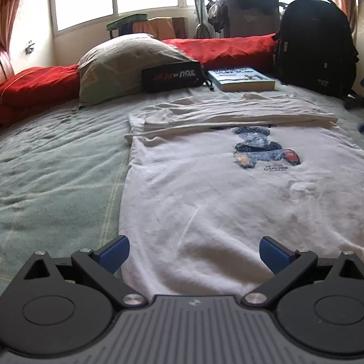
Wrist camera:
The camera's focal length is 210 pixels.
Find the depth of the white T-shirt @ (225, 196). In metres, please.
Looks like 0.228 metres.
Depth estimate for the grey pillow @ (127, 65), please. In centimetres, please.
About 62.5 centimetres from the camera.
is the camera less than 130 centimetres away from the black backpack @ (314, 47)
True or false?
True
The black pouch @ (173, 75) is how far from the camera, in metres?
0.623 metres.
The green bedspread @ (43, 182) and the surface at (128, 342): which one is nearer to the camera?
Closer: the surface at (128, 342)
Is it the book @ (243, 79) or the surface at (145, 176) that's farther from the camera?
It would be the book @ (243, 79).
